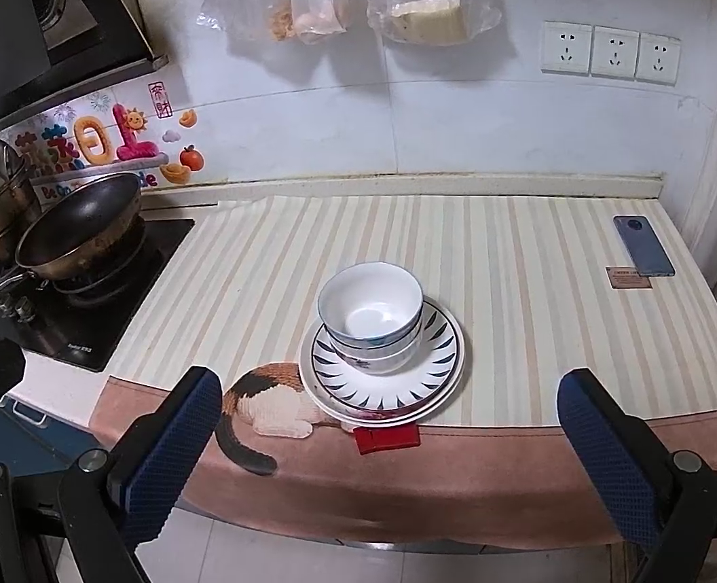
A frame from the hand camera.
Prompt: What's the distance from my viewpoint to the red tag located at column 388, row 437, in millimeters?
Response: 464

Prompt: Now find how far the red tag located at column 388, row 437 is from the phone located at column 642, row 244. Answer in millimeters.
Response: 533

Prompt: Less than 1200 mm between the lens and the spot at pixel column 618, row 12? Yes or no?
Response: yes

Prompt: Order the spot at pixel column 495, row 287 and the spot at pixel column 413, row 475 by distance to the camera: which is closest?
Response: spot at pixel column 413, row 475

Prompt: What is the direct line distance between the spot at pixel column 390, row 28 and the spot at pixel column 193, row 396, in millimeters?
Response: 583

